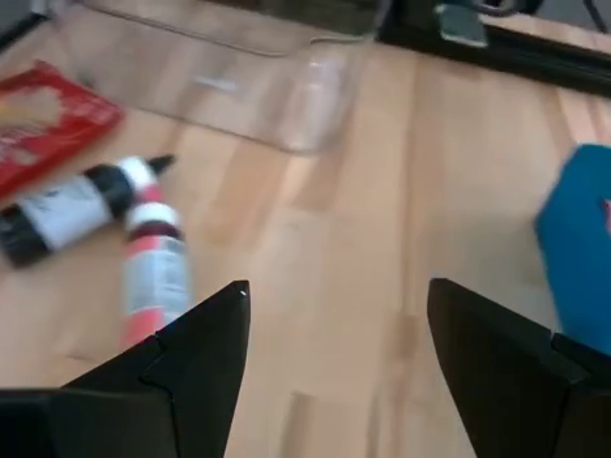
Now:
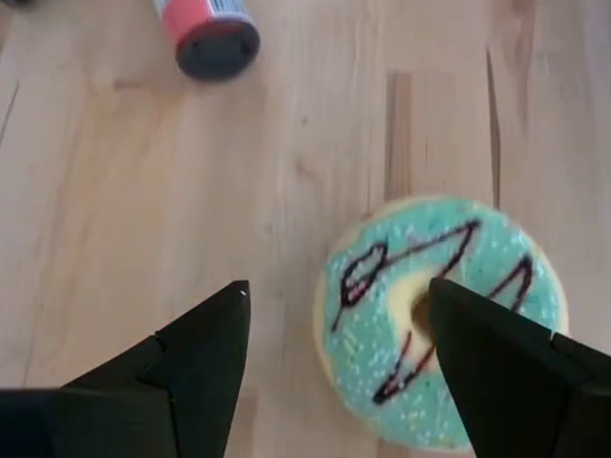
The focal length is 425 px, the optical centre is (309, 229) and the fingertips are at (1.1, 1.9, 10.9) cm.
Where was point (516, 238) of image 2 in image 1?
out of view
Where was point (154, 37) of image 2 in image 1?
[115, 325]
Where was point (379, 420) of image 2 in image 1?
out of view
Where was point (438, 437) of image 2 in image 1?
out of view
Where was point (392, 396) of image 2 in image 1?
out of view
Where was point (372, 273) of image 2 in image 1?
out of view
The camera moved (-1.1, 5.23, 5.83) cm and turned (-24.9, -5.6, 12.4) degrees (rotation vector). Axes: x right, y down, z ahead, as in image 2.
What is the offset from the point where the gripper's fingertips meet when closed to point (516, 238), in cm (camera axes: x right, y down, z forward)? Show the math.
Same point in image 1: out of view, so can't triangulate
Depth ≈ 13.5 cm
Right of the camera = (x - centre x) · depth / focal length = (516 - 309) · 13.5 / 425 = 6.6 cm
Down from the camera = (y - centre y) · depth / focal length = (238 - 229) · 13.5 / 425 = 0.3 cm
Offset = (right, down, depth) - fingertips = (6.6, 0.3, 13.5) - (1.1, 1.9, 10.9) = (5.5, -1.6, 2.6) cm
Would closing now pinch that exact spot? no
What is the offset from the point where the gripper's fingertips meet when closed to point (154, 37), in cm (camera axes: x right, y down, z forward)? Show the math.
Same point in image 1: (115, 325)
Lens distortion: small
Without the rotation = (115, 325) rotated by (24.9, 5.6, -12.4) degrees = (171, 172)
Disparity in y = 172 - 37 = 135 px
Pixels from centre = 172 - 229 = -57 px
Depth = (focal length · move down - pixels from centre · move ahead) / disparity = (425 · 5.23 - (-57) · 5.83) / 135 = (2222.75 - (-332.31)) / 135 = 2555.06 / 135 = 18.9 cm
Right of the camera ≈ -7.0 cm
Down from the camera ≈ -8.7 cm
Offset = (right, down, depth) - fingertips = (-7.0, -8.7, 18.9) - (1.1, 1.9, 10.9) = (-8.1, -10.6, 8.0) cm
Would closing now pinch that exact spot? no
